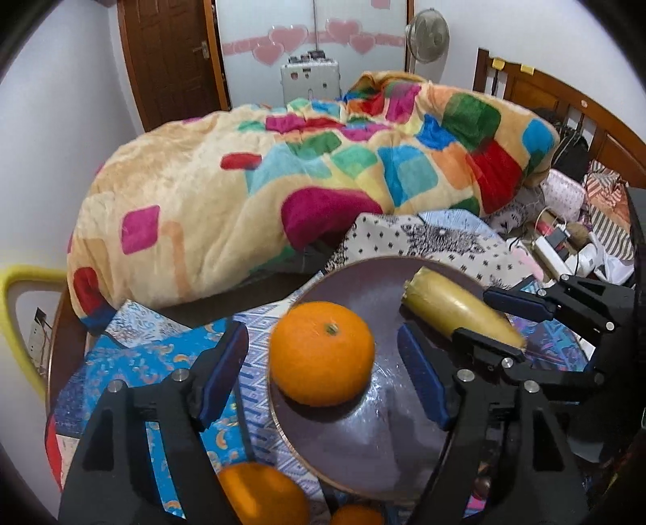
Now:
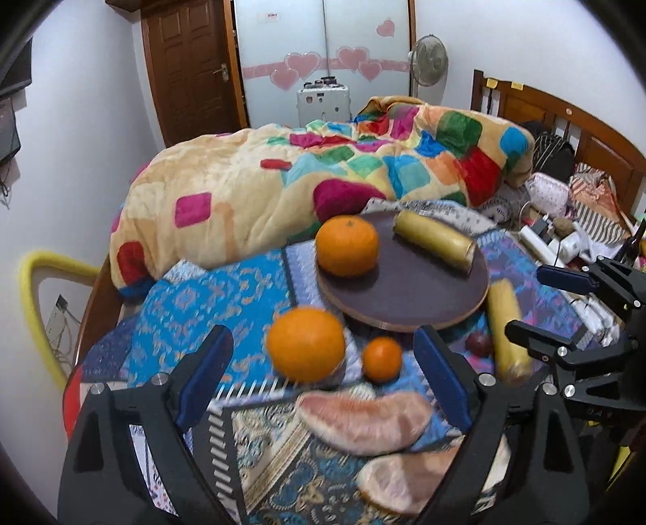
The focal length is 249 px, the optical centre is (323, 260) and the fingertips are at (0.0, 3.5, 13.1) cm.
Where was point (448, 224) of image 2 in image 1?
[476, 285]
